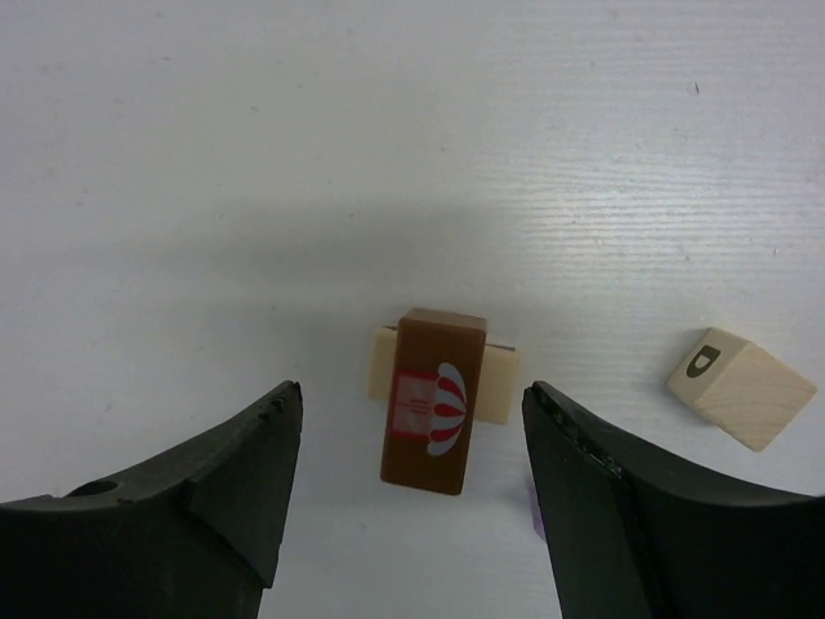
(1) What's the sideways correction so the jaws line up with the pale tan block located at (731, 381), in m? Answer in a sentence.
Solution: Relative to the jaws, the side-to-side position of the pale tan block located at (731, 381) is 0.111 m right.
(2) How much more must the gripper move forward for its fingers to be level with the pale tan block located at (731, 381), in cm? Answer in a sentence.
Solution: Moving straight along its axis, the tool tip reaches the level of the pale tan block located at (731, 381) after 1.6 cm.
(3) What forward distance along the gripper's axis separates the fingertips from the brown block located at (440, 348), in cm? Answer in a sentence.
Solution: In the pointing direction, the distance still to close between the jaws and the brown block located at (440, 348) is 2.4 cm.
